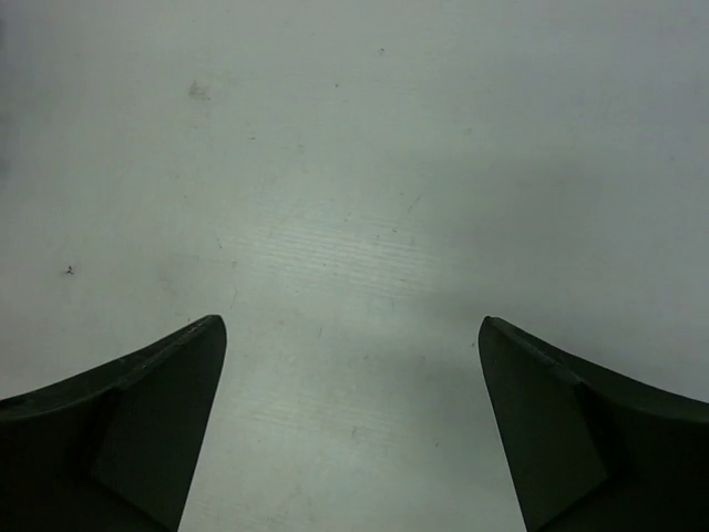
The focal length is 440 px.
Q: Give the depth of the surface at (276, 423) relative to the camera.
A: About 30.3 cm
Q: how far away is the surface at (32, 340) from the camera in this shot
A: About 34.1 cm
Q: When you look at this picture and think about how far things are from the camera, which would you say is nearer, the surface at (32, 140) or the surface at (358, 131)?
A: The surface at (358, 131)
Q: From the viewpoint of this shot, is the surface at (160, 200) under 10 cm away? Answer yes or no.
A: No
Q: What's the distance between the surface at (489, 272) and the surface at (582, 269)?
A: About 5.7 cm
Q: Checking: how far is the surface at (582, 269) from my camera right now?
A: About 27.5 cm
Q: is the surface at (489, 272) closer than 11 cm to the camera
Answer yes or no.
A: No
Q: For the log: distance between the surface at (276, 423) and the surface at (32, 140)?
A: About 30.2 cm
